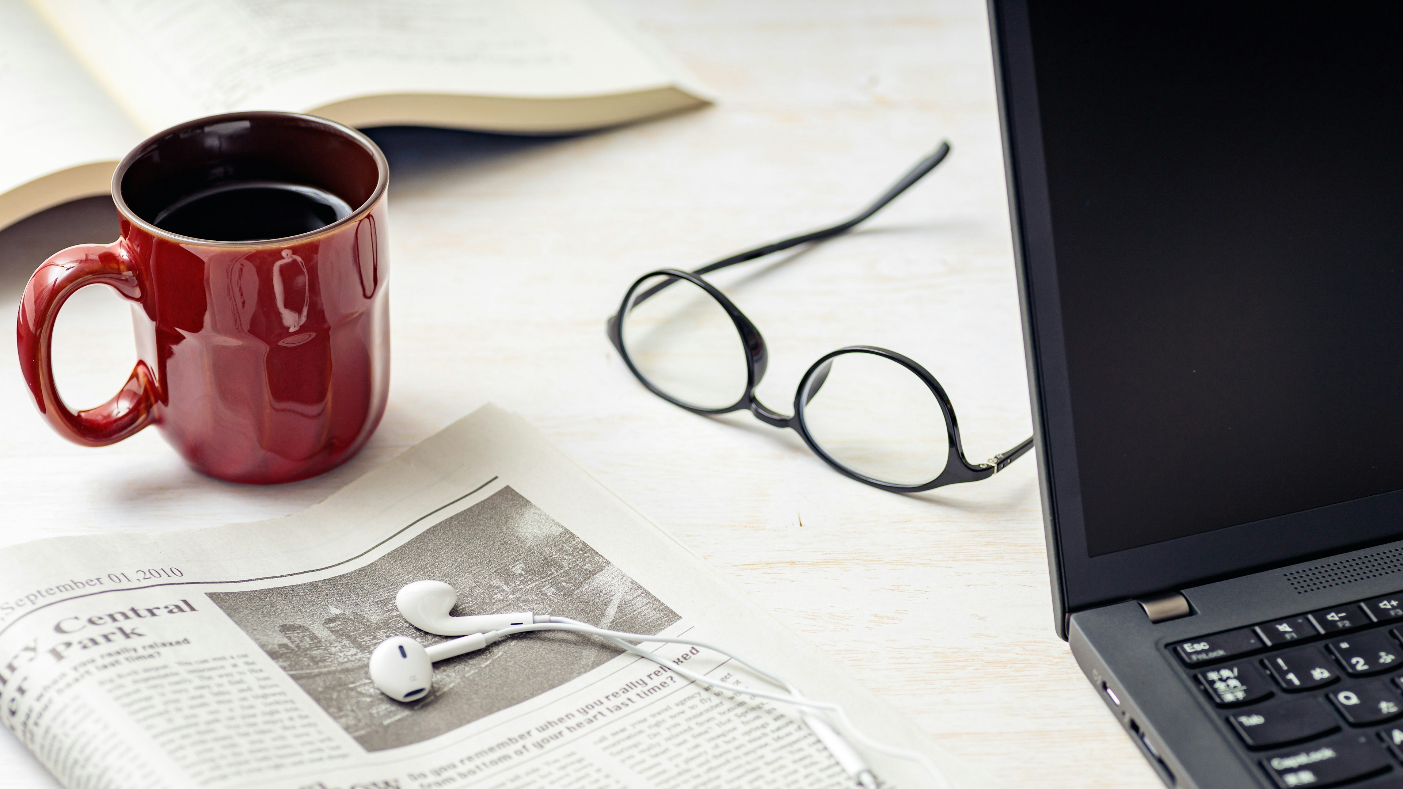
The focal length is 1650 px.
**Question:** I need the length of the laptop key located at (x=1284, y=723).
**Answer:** 24 millimetres.

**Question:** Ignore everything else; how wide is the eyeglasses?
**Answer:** 134 millimetres.

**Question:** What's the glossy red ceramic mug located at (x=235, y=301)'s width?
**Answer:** 94 millimetres.

